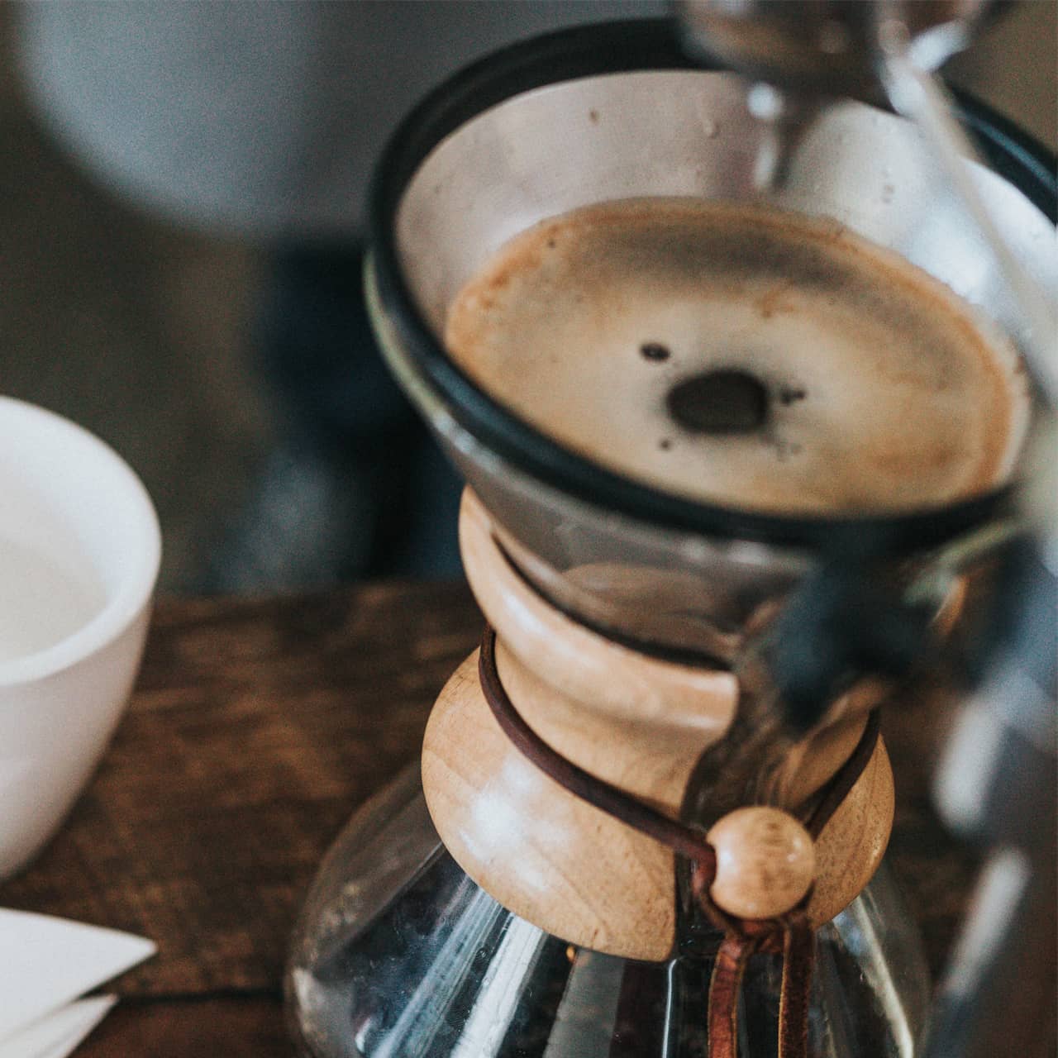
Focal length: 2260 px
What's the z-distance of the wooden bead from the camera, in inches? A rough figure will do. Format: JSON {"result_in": 16}
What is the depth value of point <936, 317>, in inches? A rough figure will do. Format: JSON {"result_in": 17}
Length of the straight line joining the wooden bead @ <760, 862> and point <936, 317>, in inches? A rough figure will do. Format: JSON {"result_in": 4}
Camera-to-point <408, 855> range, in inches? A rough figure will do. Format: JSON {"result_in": 19}
